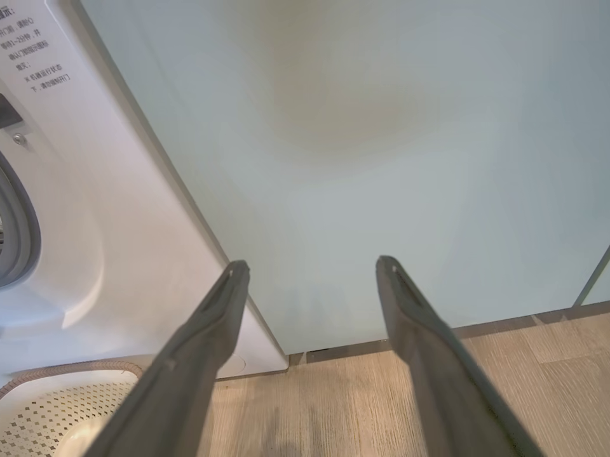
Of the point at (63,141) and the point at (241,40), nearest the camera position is the point at (241,40).
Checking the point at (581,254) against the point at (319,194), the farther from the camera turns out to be the point at (581,254).
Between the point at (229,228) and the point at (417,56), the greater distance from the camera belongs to the point at (229,228).
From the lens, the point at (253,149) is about 0.23 m away.
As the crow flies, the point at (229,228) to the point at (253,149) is 0.08 m.
